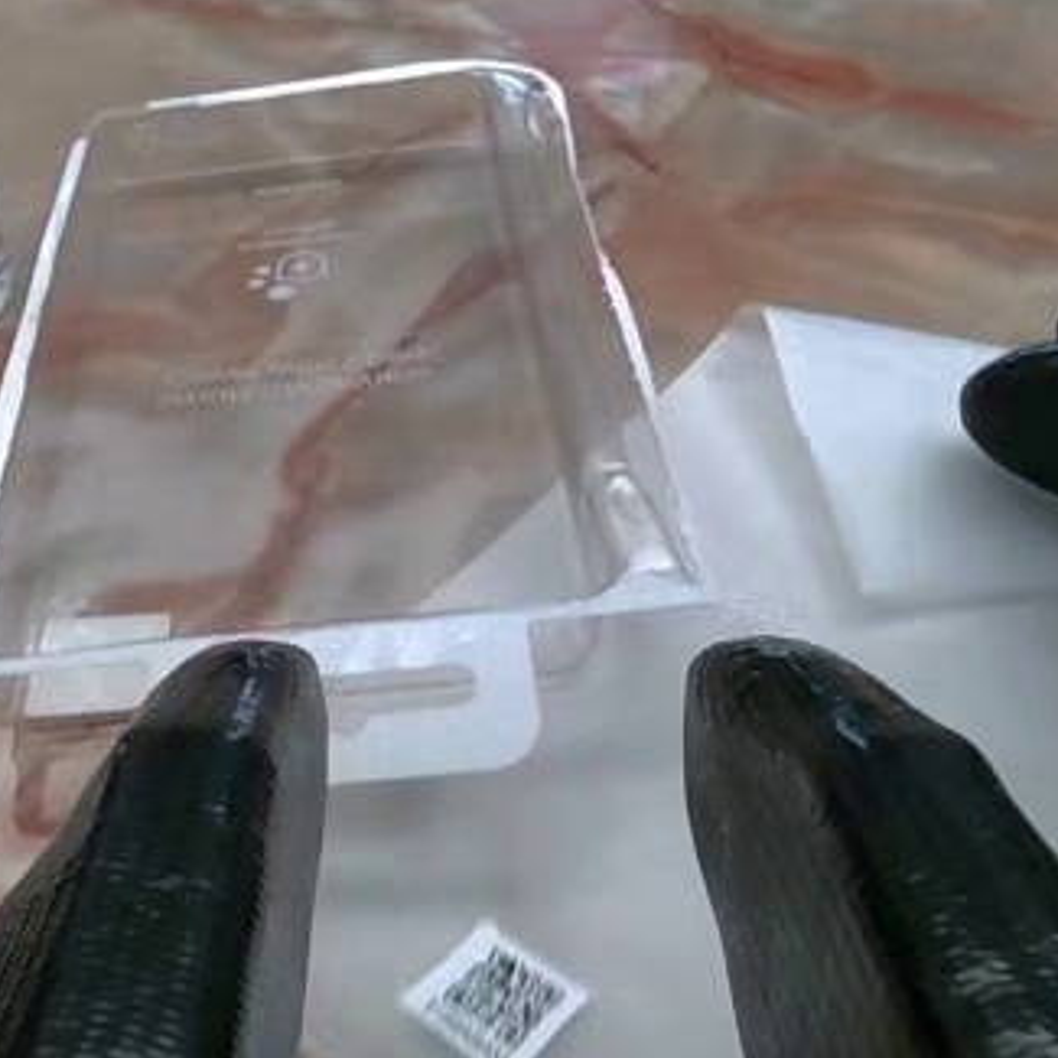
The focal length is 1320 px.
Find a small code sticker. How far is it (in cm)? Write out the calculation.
Location: (496, 1001)
Edge pixels: (445, 957), (548, 1047)
Span in the image = √((548 − 445)² + (1047 − 957)²) = 137 px
Real span ≈ 1.5 cm
Depth = focal length × real span ÷ span in the image = 1320 × 1.5 ÷ 137 = 14.5 cm
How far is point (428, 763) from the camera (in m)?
0.159
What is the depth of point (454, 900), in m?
0.157
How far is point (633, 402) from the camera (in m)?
0.210
